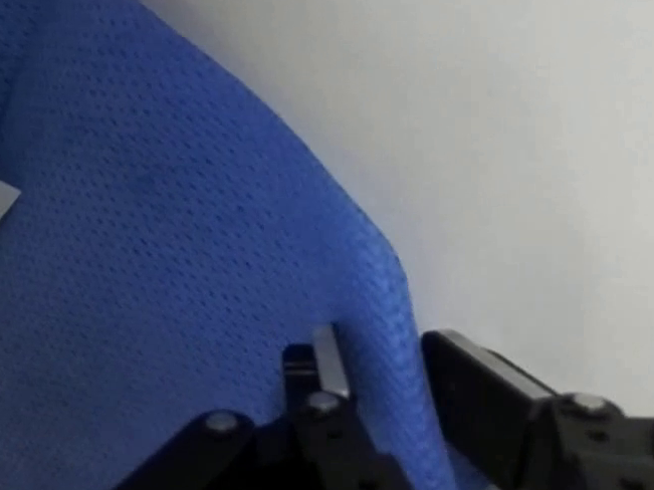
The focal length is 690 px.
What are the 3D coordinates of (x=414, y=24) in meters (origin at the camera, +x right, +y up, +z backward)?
(0.019, 0.048, -0.157)

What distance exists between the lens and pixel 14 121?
20.8 cm

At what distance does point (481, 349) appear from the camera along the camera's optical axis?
6.07 inches

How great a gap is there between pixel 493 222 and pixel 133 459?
0.138m

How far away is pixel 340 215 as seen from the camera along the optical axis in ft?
0.539

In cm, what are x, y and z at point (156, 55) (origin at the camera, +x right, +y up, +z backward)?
(-4.5, 5.0, -17.9)

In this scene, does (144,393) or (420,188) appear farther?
(144,393)

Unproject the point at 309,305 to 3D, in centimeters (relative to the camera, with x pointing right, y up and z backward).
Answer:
(-0.5, -1.6, -17.6)

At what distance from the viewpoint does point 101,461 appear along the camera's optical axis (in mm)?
221

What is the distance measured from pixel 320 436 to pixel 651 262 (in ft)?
0.263

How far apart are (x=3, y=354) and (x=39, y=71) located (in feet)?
0.321

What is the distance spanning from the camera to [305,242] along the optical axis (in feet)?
0.568

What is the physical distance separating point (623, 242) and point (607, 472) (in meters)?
0.063

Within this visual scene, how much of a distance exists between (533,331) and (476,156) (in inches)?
1.62

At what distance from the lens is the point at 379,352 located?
16.2 cm

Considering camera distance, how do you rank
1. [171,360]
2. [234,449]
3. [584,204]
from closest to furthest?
[234,449] < [584,204] < [171,360]

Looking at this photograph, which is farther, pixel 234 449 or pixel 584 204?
pixel 584 204

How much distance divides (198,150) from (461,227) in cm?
7.1

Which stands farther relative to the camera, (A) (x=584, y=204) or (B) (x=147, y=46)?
(B) (x=147, y=46)

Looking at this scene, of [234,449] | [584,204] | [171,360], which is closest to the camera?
[234,449]

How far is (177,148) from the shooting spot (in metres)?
0.184

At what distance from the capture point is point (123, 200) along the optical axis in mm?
192

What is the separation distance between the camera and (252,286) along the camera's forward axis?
184 millimetres
